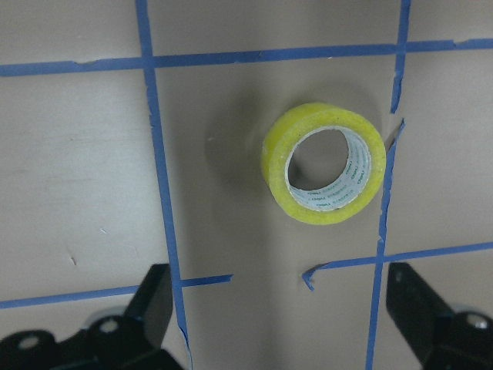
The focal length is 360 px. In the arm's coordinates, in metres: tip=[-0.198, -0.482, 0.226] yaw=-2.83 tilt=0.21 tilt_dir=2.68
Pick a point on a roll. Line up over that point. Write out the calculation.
Roll: at (329, 204)
Going straight down, the gripper lands at: (236, 150)
Gap right in the image ≈ 0.085 m
Gap up in the image ≈ -0.050 m
Image right, in the arm's axes = (cos(yaw), sin(yaw)) = (cos(-2.83), sin(-2.83)) = (-0.952, -0.307)
Image up, in the arm's axes = (-sin(yaw), cos(yaw)) = (0.307, -0.952)
Move = gap right * image right + gap up * image up = 0.085 * (-0.952, -0.307) + (-0.050) * (0.307, -0.952) = (-0.096, 0.022) m
New position = tip + move = (-0.198, -0.482) + (-0.096, 0.022) = (-0.294, -0.460) m
Length of the move = sqrt((-0.096)^2 + 0.022^2) = 0.098 m
Lined up already (within 0.02 m)? 0.098 >= 0.02, so no
